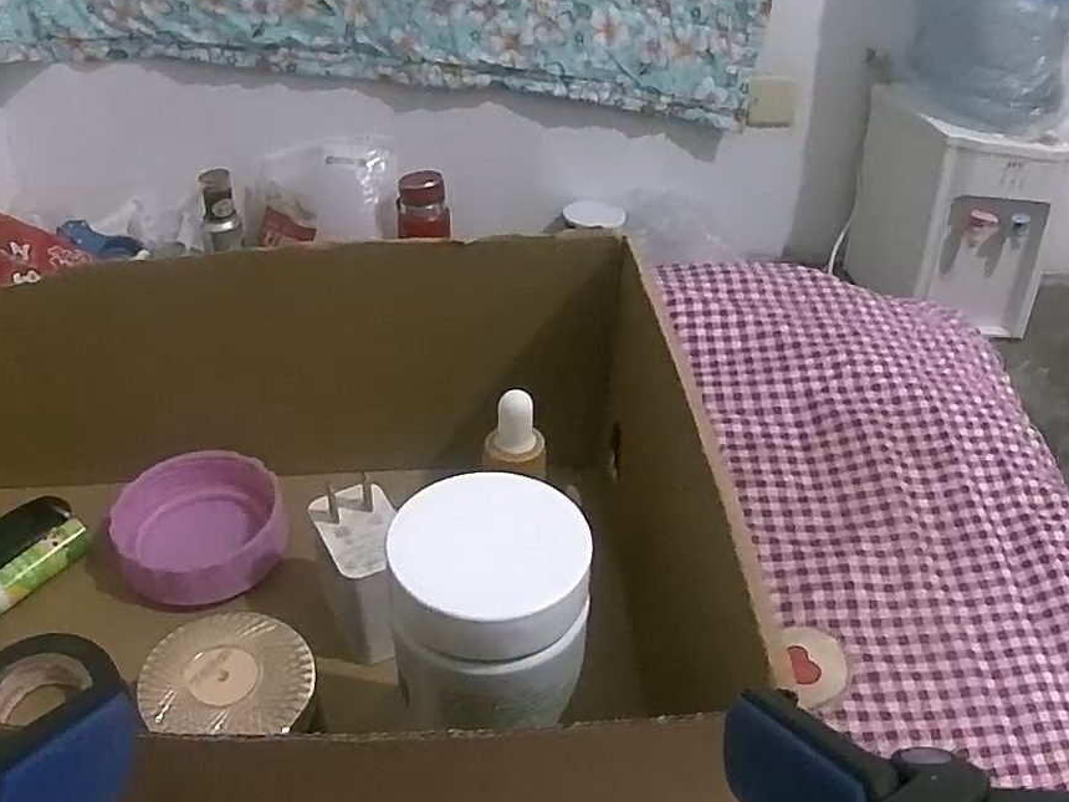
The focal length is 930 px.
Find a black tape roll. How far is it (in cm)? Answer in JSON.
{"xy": [42, 677], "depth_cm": 33.4}
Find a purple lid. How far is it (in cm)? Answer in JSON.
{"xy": [198, 527], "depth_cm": 39.3}
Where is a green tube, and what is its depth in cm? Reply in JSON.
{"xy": [24, 571], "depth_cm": 37.2}
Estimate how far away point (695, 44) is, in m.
1.264
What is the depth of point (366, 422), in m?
0.408
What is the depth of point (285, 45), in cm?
130.2
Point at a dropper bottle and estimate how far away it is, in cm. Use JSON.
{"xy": [517, 437], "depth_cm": 32.7}
